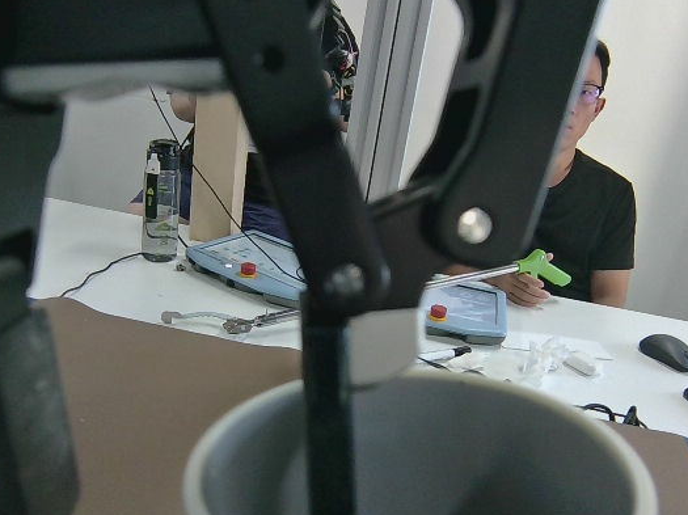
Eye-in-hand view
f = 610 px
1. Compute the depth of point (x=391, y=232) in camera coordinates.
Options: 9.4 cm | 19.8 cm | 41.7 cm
9.4 cm
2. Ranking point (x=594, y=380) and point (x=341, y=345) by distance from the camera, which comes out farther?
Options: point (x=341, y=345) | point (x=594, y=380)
point (x=594, y=380)
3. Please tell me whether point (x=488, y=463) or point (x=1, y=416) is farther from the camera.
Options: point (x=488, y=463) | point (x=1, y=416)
point (x=488, y=463)
